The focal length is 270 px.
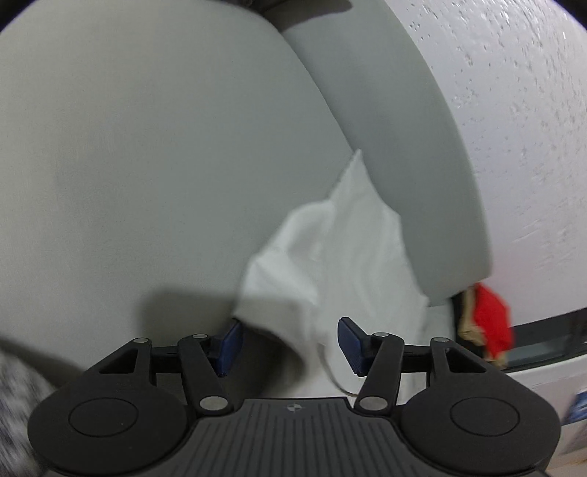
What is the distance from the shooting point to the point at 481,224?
530mm

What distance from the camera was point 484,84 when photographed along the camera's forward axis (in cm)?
45.4

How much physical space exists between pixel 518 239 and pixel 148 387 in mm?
928

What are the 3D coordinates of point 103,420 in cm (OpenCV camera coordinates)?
(-4.2, 3.7, 4.0)

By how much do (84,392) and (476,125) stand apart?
30.98 inches

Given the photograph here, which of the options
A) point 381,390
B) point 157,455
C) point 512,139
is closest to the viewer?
point 157,455

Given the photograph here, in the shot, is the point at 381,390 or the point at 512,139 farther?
the point at 512,139

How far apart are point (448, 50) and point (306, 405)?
2.453 ft

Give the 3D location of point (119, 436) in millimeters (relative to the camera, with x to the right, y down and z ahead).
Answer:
(-36, 37, 37)

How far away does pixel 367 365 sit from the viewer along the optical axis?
83mm

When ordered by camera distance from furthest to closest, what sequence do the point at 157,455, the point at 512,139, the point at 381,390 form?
the point at 512,139 > the point at 381,390 > the point at 157,455

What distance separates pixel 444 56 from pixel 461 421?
73.3cm

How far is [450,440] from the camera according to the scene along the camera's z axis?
0.128 feet

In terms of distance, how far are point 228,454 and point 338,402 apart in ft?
0.088

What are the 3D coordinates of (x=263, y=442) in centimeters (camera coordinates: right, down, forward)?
(-0.7, 3.7, 4.4)

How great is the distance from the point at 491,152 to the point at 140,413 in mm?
799

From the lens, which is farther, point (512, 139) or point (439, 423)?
point (512, 139)

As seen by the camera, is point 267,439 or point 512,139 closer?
point 267,439

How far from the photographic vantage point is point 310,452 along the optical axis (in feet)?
0.135

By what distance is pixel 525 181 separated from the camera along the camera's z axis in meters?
0.536

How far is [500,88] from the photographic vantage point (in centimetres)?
43.8

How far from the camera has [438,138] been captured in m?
0.462

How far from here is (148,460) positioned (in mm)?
34
